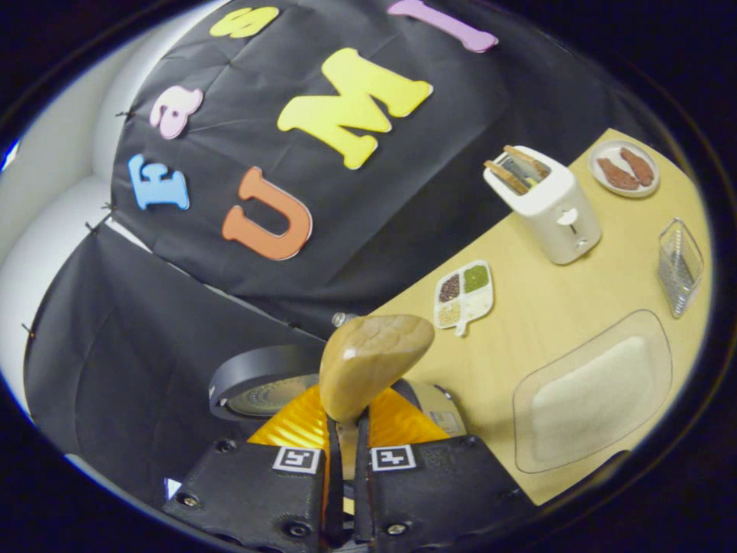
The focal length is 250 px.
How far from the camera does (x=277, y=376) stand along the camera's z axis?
7.66 inches

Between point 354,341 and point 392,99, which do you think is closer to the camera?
point 354,341

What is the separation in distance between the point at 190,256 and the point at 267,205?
14.52 inches

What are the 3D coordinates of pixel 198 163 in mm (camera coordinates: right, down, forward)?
(-525, -416, 566)

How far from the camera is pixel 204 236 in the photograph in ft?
2.340

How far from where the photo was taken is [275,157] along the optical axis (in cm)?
59.6

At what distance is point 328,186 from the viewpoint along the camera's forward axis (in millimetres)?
648

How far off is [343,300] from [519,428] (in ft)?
2.406

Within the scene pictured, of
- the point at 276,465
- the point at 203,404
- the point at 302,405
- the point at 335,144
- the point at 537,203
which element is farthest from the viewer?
the point at 203,404

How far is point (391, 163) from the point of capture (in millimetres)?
594

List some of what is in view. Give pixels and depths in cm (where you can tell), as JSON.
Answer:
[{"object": "wire basket", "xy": [679, 265]}, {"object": "rice cooker", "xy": [265, 384]}, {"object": "white toaster", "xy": [545, 203], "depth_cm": 28.6}, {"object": "plate", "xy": [624, 169]}, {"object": "small divided dish", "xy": [463, 296], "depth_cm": 54.9}, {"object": "table", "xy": [541, 307], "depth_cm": 36.9}]

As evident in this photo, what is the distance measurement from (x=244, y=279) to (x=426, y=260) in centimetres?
63.4

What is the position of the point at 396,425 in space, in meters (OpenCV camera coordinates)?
(0.014, 0.071, 0.087)

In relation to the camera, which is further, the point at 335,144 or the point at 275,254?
the point at 275,254

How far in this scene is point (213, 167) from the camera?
587 millimetres

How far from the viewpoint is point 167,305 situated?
29.53 inches

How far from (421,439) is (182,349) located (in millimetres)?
1170

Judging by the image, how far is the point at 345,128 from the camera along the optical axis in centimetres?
54.4
